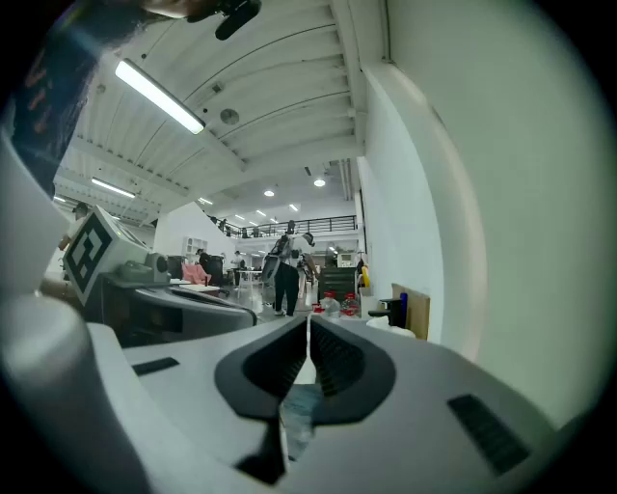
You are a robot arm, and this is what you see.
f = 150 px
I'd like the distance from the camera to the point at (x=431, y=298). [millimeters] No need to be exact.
410

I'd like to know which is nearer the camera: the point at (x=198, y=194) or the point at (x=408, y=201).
point at (x=408, y=201)

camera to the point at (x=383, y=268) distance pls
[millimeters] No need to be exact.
1397

